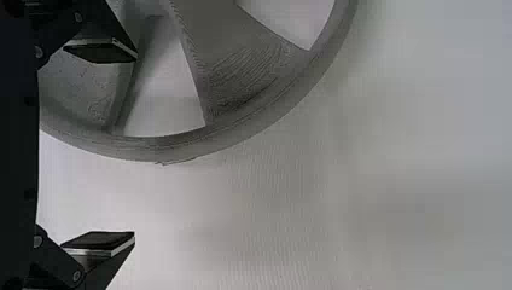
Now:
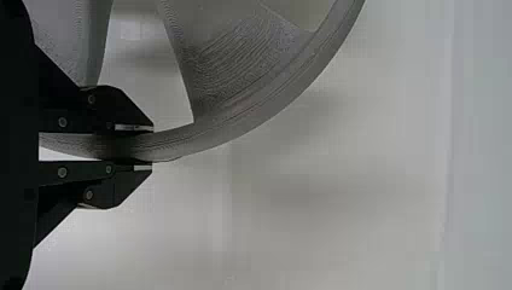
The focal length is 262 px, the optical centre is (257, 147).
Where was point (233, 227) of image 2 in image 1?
[355, 211]
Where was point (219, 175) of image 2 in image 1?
[319, 140]
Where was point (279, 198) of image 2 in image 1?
[415, 158]
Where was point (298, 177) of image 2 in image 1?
[438, 121]
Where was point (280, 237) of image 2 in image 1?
[433, 217]
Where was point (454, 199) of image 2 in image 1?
out of view
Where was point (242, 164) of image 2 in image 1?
[348, 119]
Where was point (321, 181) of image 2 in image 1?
[479, 122]
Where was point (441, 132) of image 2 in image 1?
out of view
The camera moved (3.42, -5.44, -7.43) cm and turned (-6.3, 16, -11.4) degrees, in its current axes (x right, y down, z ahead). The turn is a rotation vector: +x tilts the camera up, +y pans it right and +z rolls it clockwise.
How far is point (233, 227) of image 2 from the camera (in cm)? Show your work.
Same point in image 1: (355, 211)
Lens distortion: small
Corrected for the turn = (355, 211) rotated by (6.3, -16, 11.4) degrees = (266, 188)
Disparity in y = 188 - 227 = -39 px
Pixels from centre = 188 - 147 = 41 px
Depth = (focal length * move down - pixels from centre * move ahead) / disparity = (262 * (-5.44) - 41 * (-7.43)) / (-39) = (-1425.28 - (-304.63)) / (-39) = -1120.65 / (-39) = 28.7 cm
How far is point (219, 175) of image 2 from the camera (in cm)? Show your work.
Same point in image 1: (319, 140)
Lens distortion: small
Corrected for the turn = (319, 140) rotated by (6.3, -16, 11.4) degrees = (248, 117)
Disparity in y = 117 - 175 = -58 px
Pixels from centre = 117 - 147 = -30 px
Depth = (focal length * move down - pixels from centre * move ahead) / disparity = (262 * (-5.44) - (-30) * (-7.43)) / (-58) = (-1425.28 - 222.9) / (-58) = -1648.18 / (-58) = 28.4 cm
